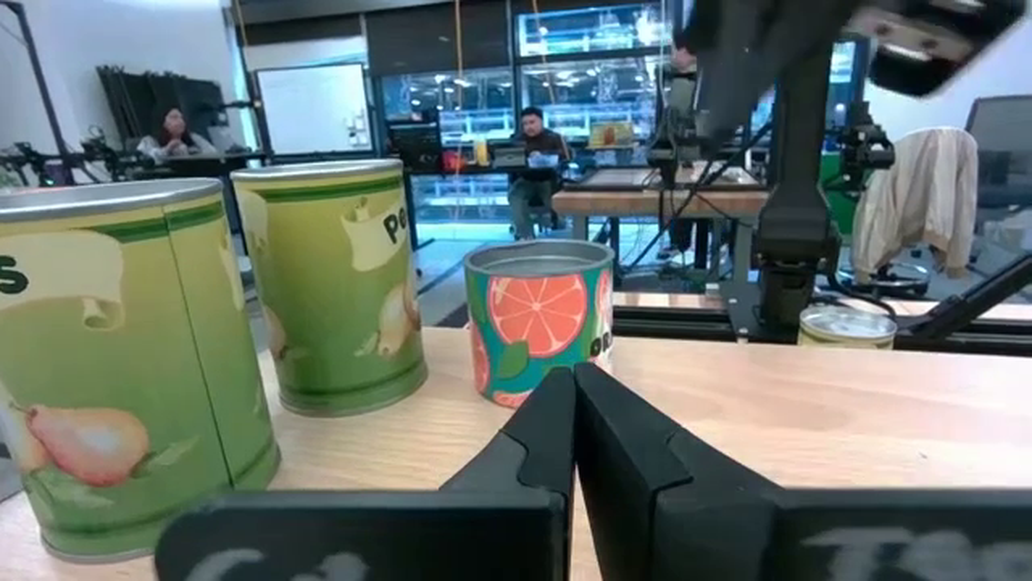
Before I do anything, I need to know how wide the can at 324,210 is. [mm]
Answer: Around 61 mm
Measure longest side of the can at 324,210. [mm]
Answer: Around 100 mm
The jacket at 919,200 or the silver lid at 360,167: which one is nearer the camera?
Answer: The silver lid
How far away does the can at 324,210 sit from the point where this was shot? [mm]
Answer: Around 193 mm
